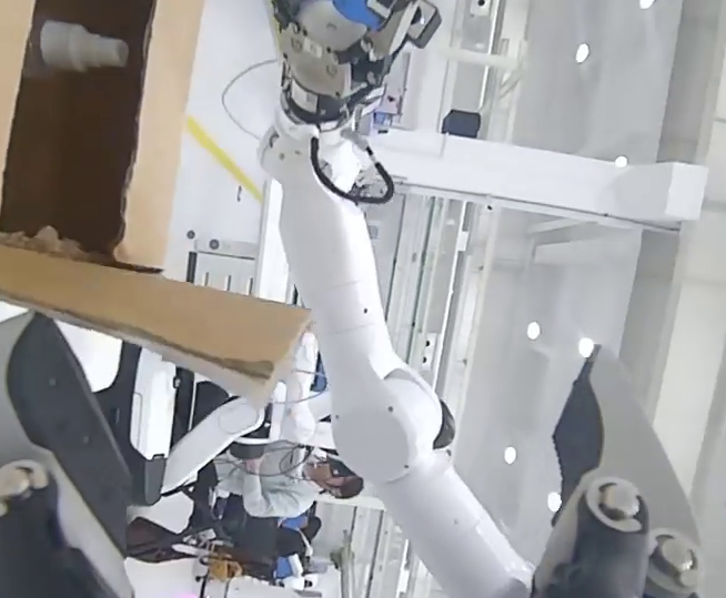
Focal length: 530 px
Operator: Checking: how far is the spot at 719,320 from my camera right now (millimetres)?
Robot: approximately 4647 millimetres
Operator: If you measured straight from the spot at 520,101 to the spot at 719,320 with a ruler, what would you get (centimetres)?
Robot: approximately 294.4 centimetres
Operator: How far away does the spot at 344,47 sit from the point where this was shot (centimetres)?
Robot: approximately 43.2 centimetres
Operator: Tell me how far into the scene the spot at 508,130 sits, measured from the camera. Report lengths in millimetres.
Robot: approximately 5977 millimetres
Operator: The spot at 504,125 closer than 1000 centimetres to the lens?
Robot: yes
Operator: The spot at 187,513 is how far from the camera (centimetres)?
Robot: approximately 241.8 centimetres
